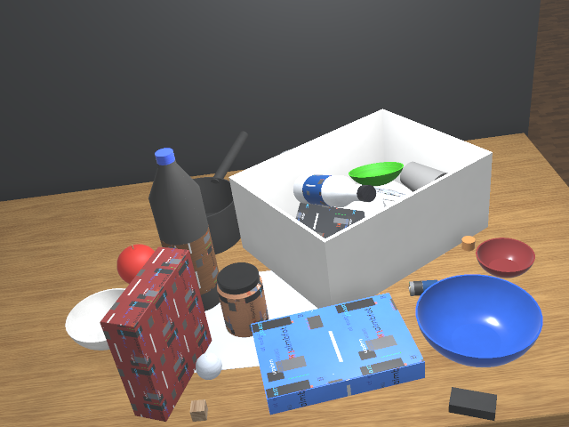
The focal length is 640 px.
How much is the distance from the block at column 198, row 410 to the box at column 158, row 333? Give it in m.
Taking depth into account, the block at column 198, row 410 and the box at column 158, row 333 are 0.135 m apart.
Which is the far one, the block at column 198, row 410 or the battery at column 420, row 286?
When the block at column 198, row 410 and the battery at column 420, row 286 are compared by camera distance, the farther is the battery.
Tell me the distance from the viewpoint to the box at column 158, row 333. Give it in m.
The box at column 158, row 333 is at a depth of 0.931 m.
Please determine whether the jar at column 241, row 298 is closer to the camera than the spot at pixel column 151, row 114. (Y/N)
Y
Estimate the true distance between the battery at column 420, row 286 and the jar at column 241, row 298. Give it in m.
The direct distance between the battery at column 420, row 286 and the jar at column 241, row 298 works out to 0.319 m.
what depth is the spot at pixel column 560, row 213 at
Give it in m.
The camera is separated from the spot at pixel column 560, row 213 by 1.295 m.
